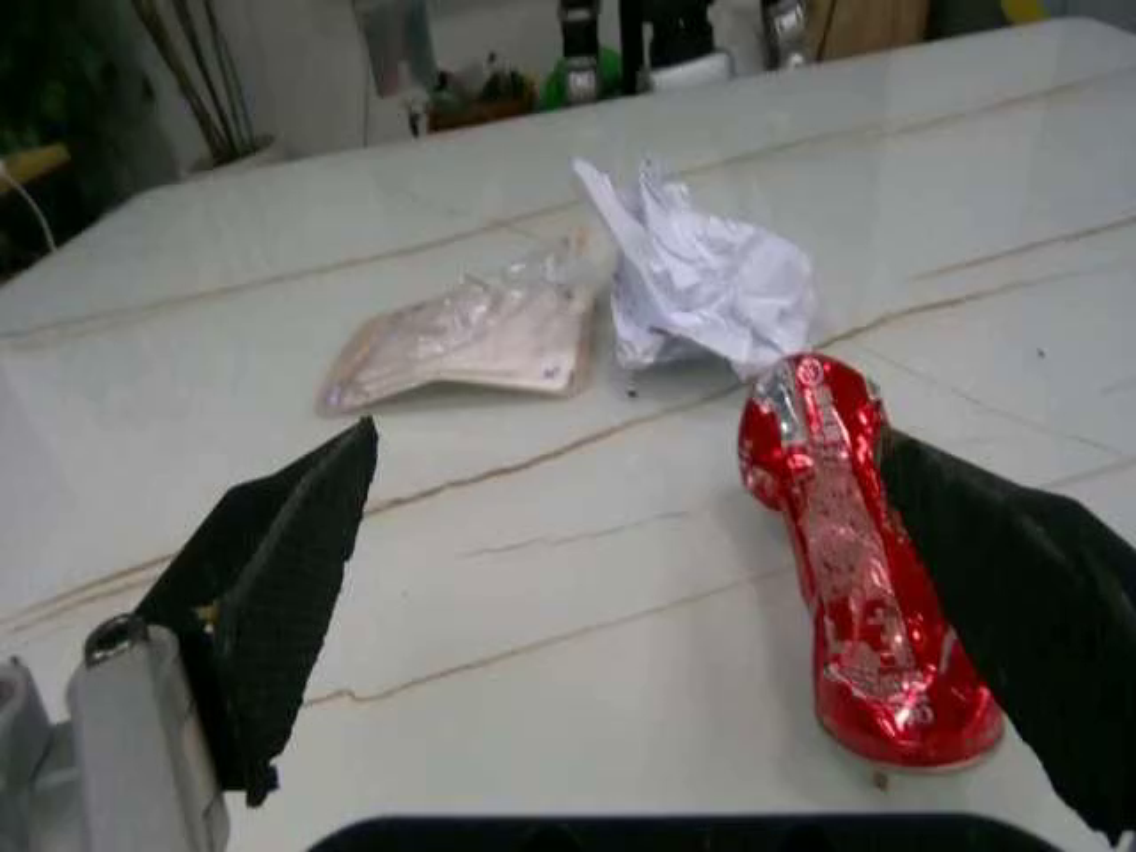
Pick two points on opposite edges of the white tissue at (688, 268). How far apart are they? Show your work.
Actual span ≈ 11.3 cm
Edge pixels: (618, 268), (810, 268)
Apparent span = 810 - 618 = 192 px
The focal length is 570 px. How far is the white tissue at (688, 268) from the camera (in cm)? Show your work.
Distance = focal length × actual span / apparent span = 570 × 11.3 / 192 = 33.5 cm
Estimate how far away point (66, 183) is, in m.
1.515
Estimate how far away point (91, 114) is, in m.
2.310
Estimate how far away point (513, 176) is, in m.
0.601
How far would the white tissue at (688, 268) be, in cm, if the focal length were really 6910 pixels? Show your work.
Distance = focal length × actual span / apparent span = 6910 × 11.3 / 192 = 406.7 cm
